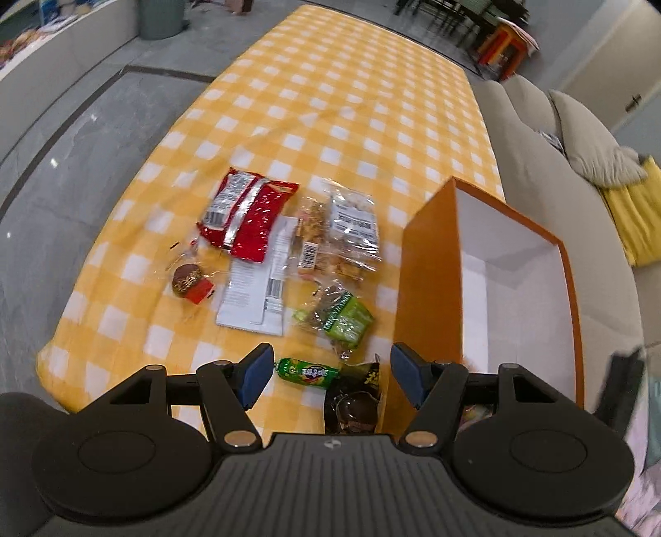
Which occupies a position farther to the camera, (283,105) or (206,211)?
(283,105)

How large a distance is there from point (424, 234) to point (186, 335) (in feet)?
0.891

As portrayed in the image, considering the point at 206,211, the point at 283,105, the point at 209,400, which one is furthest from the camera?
the point at 283,105

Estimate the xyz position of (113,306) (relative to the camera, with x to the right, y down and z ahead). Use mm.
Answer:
(-216, 30, 251)

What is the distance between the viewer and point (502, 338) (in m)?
0.383

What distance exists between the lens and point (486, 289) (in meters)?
0.407

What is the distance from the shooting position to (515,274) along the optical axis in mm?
428

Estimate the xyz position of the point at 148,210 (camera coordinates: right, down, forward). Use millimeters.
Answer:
(-207, -74, 301)

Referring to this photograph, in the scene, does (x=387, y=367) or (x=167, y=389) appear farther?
(x=387, y=367)

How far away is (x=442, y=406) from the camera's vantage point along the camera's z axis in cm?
7.2

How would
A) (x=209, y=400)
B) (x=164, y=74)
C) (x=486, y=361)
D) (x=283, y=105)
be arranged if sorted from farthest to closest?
(x=164, y=74), (x=283, y=105), (x=486, y=361), (x=209, y=400)

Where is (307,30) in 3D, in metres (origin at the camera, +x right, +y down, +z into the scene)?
(-0.058, -0.632, 0.605)

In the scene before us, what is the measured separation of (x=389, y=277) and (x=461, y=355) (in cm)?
16.4

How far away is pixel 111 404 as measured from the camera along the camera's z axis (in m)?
0.063

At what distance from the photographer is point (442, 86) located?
670mm

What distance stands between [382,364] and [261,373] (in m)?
0.223

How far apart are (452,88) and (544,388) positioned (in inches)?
34.63

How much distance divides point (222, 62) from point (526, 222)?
1.365 meters

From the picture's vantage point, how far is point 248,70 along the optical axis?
45.8 centimetres

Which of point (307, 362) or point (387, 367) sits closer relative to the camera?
point (307, 362)

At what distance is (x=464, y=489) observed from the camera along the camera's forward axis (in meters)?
0.044

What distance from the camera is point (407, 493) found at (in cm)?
4.4

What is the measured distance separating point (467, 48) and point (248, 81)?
3.310 meters
